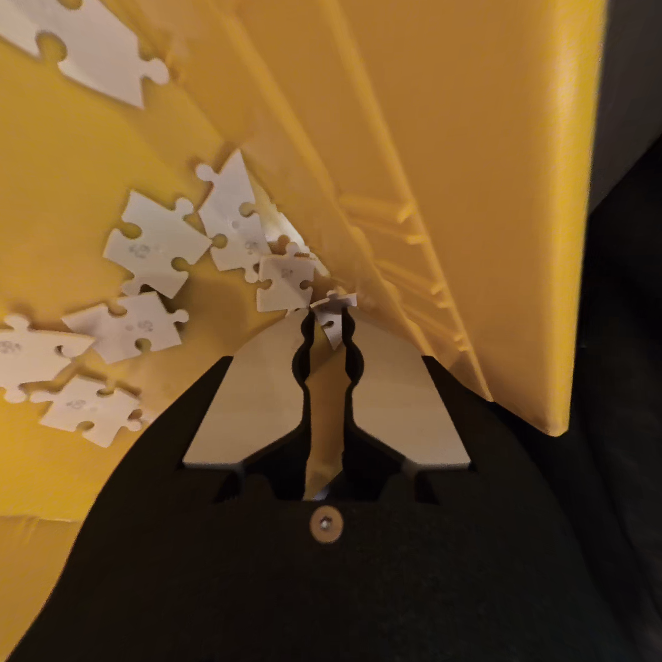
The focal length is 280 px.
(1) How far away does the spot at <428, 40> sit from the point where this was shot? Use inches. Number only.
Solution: 1.2
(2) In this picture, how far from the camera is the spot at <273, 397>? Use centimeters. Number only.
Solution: 7.9
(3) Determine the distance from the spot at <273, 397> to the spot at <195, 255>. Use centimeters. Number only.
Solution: 6.6
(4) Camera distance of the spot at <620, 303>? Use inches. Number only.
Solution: 8.6
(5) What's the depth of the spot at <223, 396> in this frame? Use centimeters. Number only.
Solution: 7.9
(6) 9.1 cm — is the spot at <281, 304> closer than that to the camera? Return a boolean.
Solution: false
